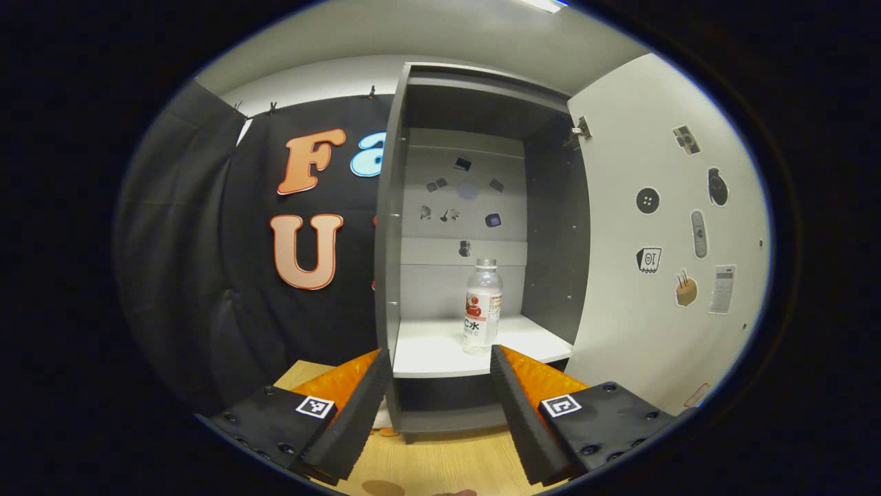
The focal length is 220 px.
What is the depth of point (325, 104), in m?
0.739
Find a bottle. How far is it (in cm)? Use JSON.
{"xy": [484, 281], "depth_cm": 37.4}
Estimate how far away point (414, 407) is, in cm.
38.8
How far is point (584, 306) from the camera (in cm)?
32.6
